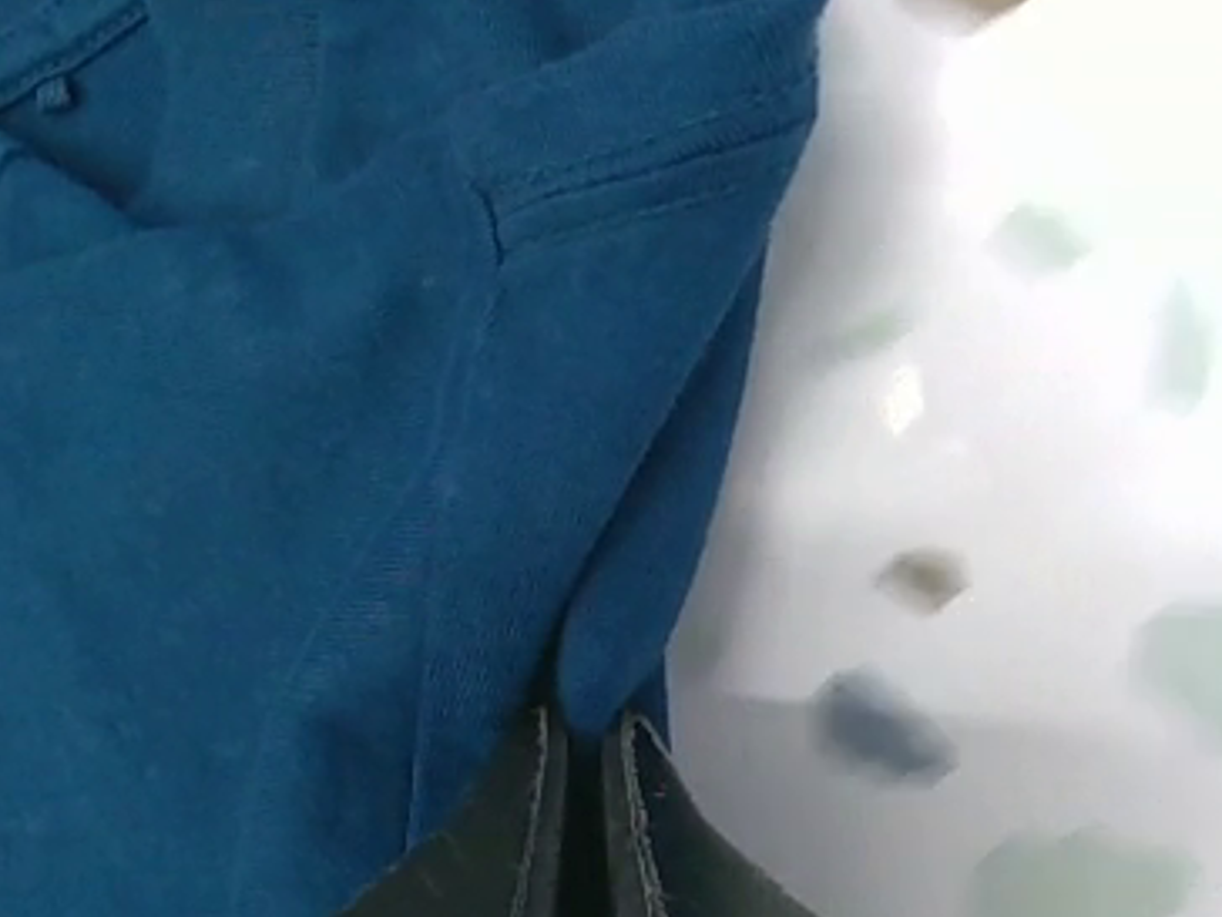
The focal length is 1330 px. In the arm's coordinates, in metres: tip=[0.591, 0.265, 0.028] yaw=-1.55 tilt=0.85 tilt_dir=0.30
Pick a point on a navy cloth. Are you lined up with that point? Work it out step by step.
Navy cloth: at (125, 324)
Going straight down, the gripper lands at: (590, 738)
Gap right in the image: about -0.057 m
Gap up in the image: about 0.048 m
Image right, in the arm's axes = (cos(yaw), sin(yaw)) = (cos(-1.55), sin(-1.55)) = (0.021, -1.000)
Image up, in the arm's axes = (-sin(yaw), cos(yaw)) = (1.000, 0.021)
Move = gap right * image right + gap up * image up = -0.057 * (0.021, -1.000) + 0.048 * (1.000, 0.021) = (0.047, 0.058) m
Goal = tip + move = (0.591, 0.265) + (0.047, 0.058) = (0.638, 0.323) m
Length of the move = sqrt(0.047^2 + 0.058^2) = 0.075 m
Lined up (within 0.02 m)? 0.075 >= 0.02, so no
